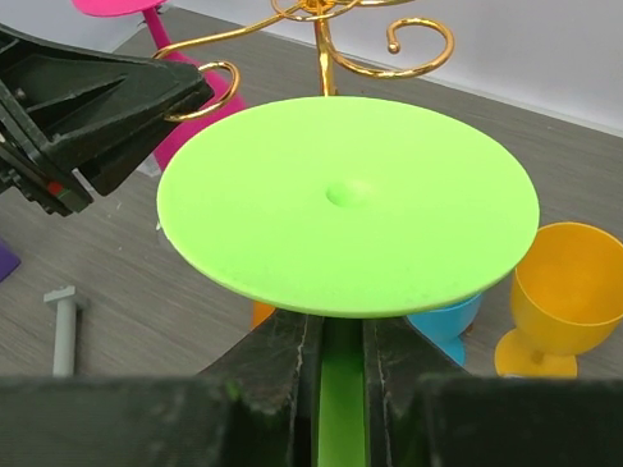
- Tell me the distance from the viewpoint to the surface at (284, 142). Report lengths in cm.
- 12.4cm.
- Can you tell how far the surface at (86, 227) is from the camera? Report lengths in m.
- 0.684m.
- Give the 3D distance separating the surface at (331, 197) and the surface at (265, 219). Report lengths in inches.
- 0.6in.
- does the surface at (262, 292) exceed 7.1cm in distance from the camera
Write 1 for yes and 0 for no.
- 1
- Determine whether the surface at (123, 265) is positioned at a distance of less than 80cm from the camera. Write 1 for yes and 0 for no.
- 1
